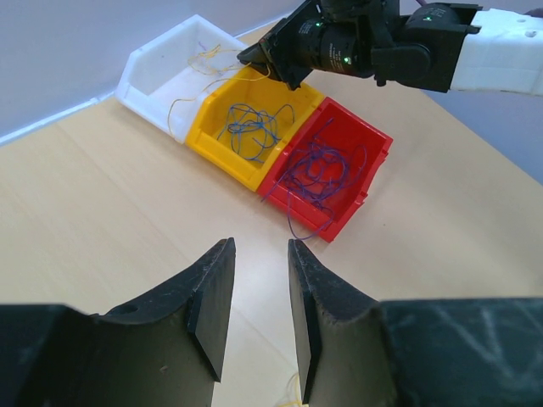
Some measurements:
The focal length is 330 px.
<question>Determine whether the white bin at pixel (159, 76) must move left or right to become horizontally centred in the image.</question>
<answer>Right</answer>
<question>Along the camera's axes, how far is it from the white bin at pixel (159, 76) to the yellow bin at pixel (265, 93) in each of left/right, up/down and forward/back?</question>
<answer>16.1 cm right / 2.0 cm down / 2.1 cm forward</answer>
